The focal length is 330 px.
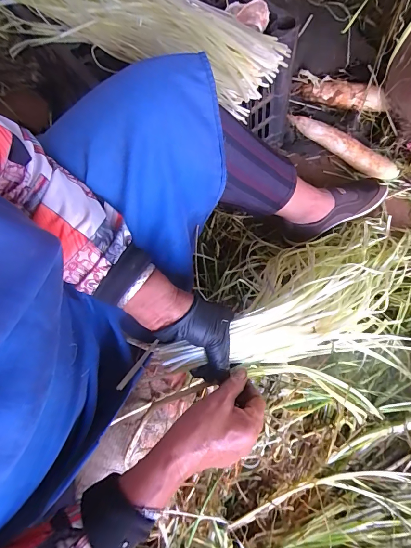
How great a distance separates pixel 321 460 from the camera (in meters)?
0.52

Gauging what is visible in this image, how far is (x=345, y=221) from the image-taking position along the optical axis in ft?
2.29

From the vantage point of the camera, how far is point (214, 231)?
2.367ft

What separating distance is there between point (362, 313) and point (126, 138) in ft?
1.43

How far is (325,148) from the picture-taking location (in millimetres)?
745

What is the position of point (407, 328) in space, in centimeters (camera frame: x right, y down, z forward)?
(37.5, 10.0, 58.0)

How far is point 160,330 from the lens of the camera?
0.39 metres

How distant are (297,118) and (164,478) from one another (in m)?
0.75

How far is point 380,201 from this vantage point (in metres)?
0.69

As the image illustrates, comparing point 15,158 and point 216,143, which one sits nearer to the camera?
point 15,158

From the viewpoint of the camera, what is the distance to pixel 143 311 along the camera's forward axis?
1.265 feet

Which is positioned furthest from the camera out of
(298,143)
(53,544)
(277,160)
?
(298,143)

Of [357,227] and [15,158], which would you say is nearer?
[15,158]

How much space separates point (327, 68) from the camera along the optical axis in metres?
0.76

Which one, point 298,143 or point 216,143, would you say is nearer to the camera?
point 216,143

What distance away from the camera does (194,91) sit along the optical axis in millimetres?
374

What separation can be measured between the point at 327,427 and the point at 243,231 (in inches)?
16.00

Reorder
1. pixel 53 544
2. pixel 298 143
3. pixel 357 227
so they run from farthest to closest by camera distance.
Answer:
pixel 298 143 > pixel 357 227 > pixel 53 544

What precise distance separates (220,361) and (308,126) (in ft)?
2.01

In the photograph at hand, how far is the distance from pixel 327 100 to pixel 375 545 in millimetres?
877

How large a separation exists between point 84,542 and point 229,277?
45.5 cm

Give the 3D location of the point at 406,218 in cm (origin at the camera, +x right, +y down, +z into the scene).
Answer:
(46.2, -12.7, 70.5)

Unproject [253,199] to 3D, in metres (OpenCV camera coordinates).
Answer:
(0.081, -0.124, 0.531)
